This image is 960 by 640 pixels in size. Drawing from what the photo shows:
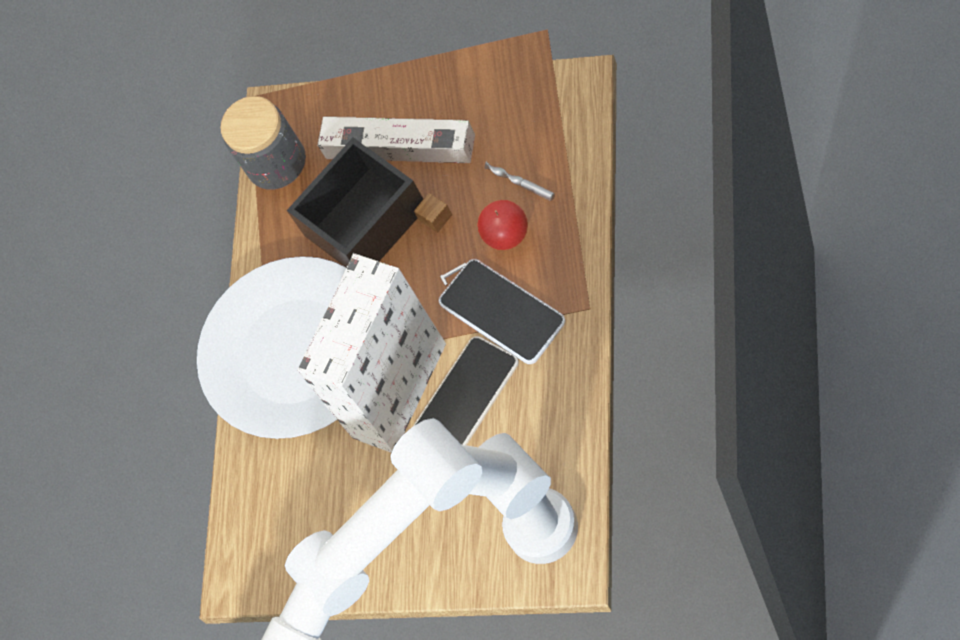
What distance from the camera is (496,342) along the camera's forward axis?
260.1 cm

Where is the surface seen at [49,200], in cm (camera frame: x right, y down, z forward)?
(-75.1, -20.8, 364.9)

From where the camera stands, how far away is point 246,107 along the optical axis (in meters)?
2.69

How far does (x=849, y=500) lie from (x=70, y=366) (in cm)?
131.2

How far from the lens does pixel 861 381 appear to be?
3.17 meters

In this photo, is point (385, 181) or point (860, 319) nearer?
point (385, 181)

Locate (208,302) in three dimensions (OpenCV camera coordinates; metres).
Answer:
(-0.453, -0.029, 3.493)

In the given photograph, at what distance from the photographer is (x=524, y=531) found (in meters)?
2.43

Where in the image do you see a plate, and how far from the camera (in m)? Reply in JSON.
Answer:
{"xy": [267, 347], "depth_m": 2.676}

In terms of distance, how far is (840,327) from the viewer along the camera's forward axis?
3217mm

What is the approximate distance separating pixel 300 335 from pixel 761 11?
2.322ft

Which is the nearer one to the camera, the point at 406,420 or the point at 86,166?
the point at 406,420

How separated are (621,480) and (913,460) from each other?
0.44 metres

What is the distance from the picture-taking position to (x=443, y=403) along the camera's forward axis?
101.80 inches

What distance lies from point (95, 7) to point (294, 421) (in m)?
1.45

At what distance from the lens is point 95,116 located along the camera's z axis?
3698 millimetres

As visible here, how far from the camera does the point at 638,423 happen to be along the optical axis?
3.23m

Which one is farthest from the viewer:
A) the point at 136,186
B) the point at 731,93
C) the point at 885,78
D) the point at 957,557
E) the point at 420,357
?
the point at 136,186
